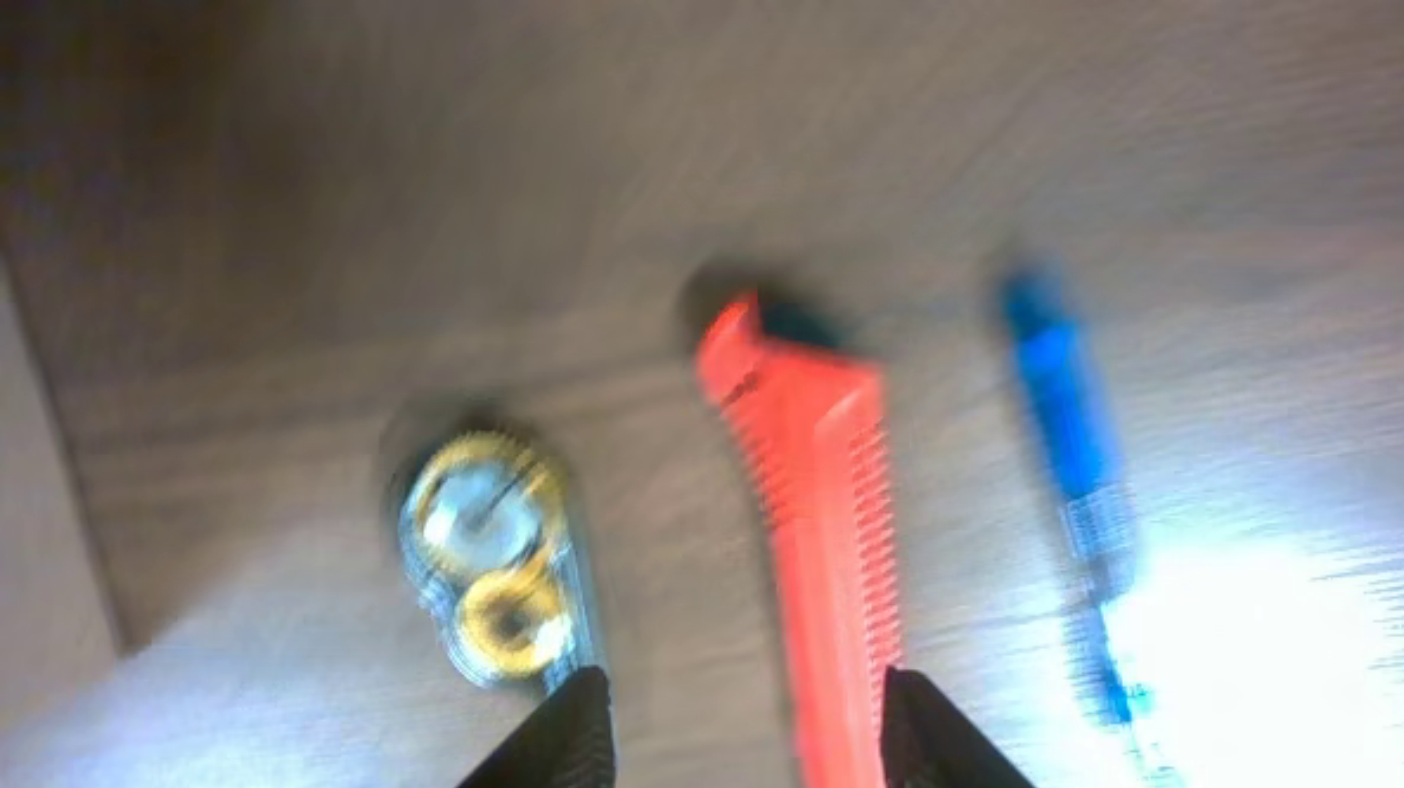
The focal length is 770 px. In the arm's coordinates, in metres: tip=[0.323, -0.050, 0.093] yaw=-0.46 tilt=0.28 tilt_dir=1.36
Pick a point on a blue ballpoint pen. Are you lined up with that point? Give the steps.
Blue ballpoint pen: pixel (1054, 375)
Where the gripper would land: (779, 505)
Error right in the image ≈ 0.067 m
Error up in the image ≈ 0.031 m
Image right, in the arm's axes = (cos(yaw), sin(yaw)) = (cos(-0.46), sin(-0.46)) = (0.896, -0.444)
Image up, in the arm's axes = (-sin(yaw), cos(yaw)) = (0.444, 0.896)
Move = error right × image right + error up × image up = 0.067 × (0.896, -0.444) + 0.031 × (0.444, 0.896) = (0.074, -0.002) m
New position = tip + move = (0.323, -0.050) + (0.074, -0.002) = (0.397, -0.052) m
Length of the move = √(0.074² + (-0.002)²) = 0.074 m
Lined up (within 0.02 m)? 0.074 ≥ 0.02, so no
